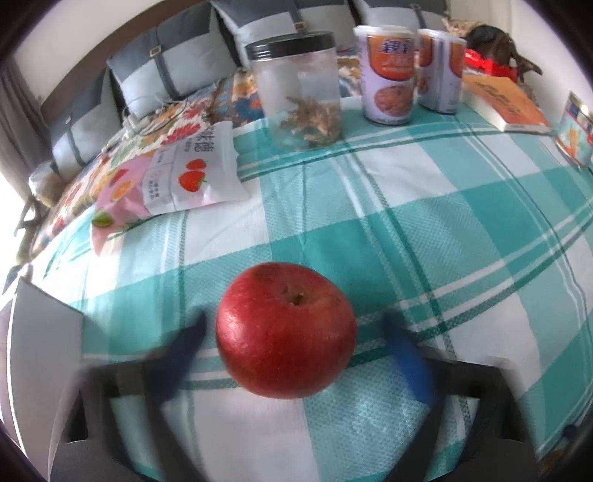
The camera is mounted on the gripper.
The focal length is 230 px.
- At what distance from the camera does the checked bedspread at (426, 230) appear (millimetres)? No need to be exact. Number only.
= 149
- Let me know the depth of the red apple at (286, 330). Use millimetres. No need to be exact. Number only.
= 78
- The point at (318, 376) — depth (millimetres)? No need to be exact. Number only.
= 80
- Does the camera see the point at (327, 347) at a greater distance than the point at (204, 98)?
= No.
